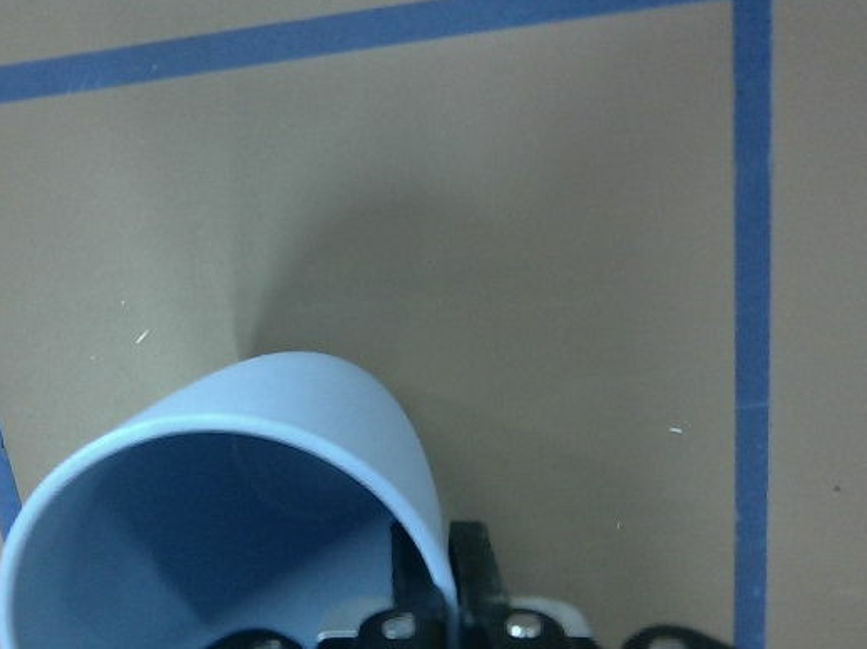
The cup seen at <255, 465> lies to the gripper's left.
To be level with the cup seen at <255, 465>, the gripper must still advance 3.2 inches.
